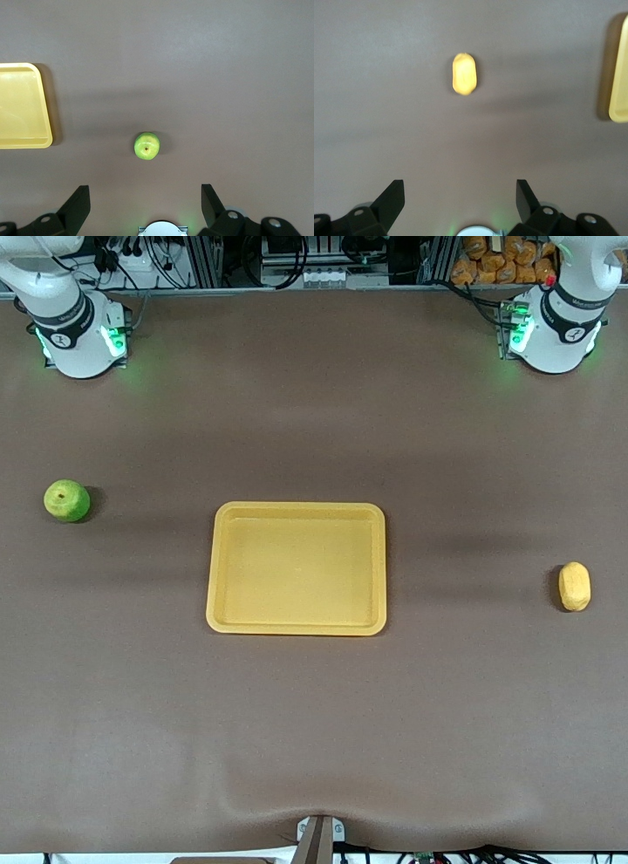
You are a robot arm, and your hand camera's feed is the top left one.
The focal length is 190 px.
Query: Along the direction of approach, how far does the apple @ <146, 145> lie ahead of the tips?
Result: Roughly 38.3 cm.
